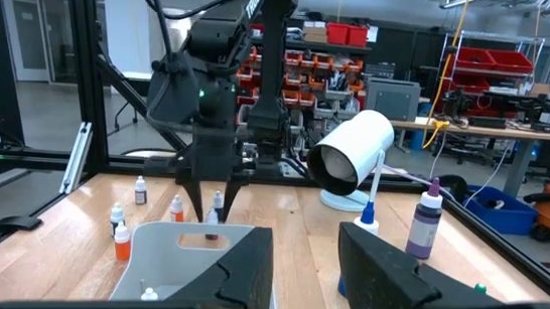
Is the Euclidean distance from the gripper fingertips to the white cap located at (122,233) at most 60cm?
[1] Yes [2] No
[1]

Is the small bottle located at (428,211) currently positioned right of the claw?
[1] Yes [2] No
[1]

